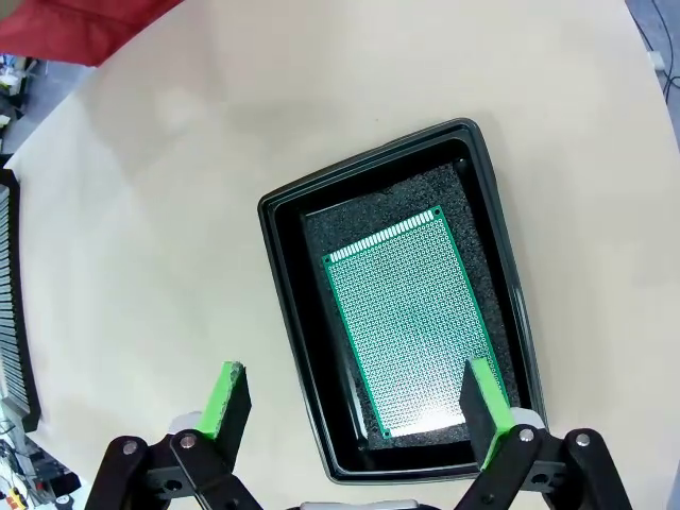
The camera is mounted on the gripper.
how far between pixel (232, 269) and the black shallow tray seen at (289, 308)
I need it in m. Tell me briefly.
That's roughly 0.083 m.

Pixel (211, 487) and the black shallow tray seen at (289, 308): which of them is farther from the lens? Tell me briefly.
That's the black shallow tray seen at (289, 308).

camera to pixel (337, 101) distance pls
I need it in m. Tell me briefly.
Depth: 0.249 m.

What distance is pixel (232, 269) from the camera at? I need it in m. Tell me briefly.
Roughly 0.290 m.

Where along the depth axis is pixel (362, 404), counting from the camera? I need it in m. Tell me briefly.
I'd estimate 0.228 m.

